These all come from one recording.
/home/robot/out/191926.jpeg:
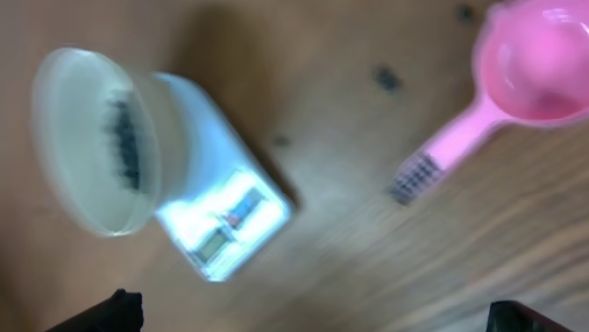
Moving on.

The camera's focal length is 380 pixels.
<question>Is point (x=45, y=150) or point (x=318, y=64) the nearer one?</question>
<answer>point (x=318, y=64)</answer>
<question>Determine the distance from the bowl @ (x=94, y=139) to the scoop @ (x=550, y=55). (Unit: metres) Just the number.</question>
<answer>0.418</answer>
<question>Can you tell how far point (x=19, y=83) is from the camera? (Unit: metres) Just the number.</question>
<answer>0.624</answer>
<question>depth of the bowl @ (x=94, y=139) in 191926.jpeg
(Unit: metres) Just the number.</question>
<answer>0.418</answer>
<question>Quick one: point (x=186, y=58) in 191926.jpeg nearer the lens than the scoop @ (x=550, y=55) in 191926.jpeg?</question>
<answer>No.</answer>
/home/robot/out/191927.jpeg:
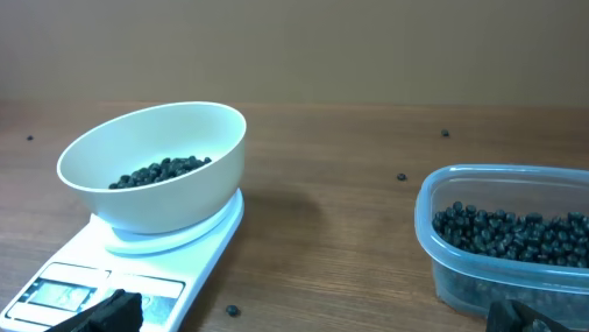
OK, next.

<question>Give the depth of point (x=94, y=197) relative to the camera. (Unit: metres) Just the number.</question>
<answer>0.294</answer>
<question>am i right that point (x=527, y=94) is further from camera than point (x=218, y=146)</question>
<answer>Yes.</answer>
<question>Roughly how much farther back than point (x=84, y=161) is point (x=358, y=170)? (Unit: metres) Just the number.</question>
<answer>0.087</answer>
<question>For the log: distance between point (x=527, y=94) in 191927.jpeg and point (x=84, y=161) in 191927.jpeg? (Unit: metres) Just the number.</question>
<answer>0.576</answer>
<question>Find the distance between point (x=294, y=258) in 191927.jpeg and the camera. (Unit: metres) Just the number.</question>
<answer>0.346</answer>
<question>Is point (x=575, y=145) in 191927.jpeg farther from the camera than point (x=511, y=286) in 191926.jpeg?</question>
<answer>Yes.</answer>
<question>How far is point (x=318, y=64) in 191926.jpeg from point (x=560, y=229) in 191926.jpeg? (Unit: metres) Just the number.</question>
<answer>0.217</answer>
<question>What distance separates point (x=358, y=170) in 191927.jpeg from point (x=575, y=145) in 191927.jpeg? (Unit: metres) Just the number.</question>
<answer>0.274</answer>
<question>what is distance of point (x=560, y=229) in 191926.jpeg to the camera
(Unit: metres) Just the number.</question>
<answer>0.241</answer>
